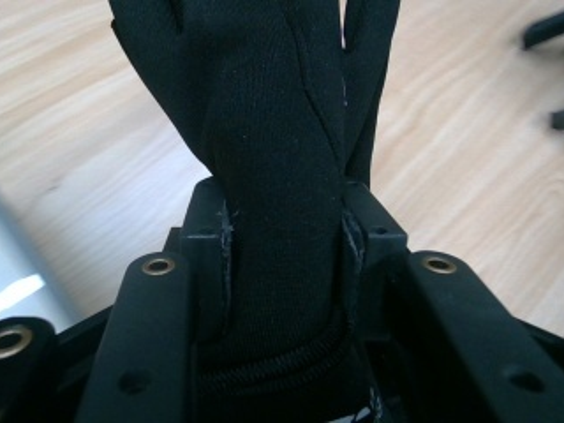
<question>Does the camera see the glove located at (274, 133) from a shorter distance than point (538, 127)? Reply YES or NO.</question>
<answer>YES.</answer>
